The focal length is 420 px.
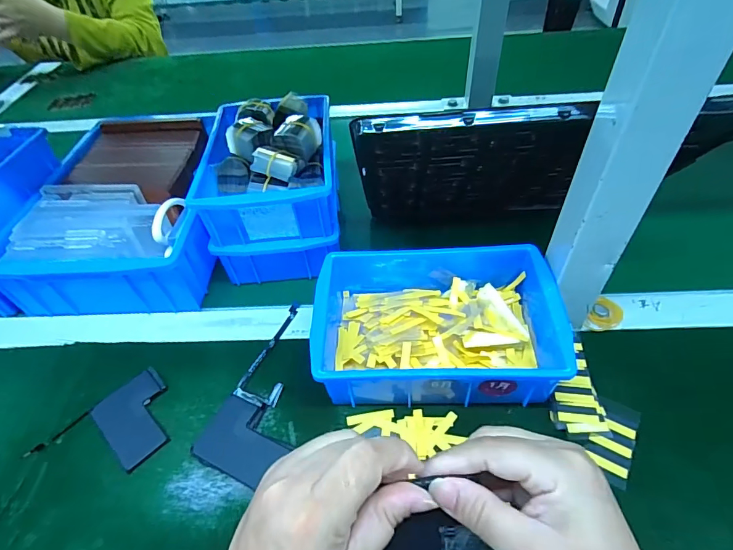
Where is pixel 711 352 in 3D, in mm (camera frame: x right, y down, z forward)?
(314, 70, 384)

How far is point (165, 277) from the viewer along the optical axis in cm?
41.0

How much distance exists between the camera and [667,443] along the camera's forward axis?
330mm

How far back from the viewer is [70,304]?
449mm

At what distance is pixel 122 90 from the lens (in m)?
0.866

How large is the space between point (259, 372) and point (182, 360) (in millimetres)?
81

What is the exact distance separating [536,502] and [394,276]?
0.264m

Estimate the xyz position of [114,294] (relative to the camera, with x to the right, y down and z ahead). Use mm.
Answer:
(-262, 20, 439)

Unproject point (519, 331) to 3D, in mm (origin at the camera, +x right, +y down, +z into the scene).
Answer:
(133, 49, 368)

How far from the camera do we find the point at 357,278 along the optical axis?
0.433 meters

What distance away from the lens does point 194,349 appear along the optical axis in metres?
0.414

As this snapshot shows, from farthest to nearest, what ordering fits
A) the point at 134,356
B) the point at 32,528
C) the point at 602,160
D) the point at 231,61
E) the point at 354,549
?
the point at 231,61 → the point at 134,356 → the point at 32,528 → the point at 602,160 → the point at 354,549

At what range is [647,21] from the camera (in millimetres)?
226

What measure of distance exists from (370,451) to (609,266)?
0.260 metres

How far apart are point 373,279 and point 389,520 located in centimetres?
26.0

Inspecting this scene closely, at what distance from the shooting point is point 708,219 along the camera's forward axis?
1710mm

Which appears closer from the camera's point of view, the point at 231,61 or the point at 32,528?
the point at 32,528

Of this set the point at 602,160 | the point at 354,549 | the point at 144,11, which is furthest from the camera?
the point at 144,11

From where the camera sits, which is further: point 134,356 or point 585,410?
point 134,356

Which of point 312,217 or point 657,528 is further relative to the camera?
point 312,217

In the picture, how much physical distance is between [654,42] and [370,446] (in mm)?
251

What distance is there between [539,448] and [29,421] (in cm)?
42.3

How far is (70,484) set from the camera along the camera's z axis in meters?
0.337
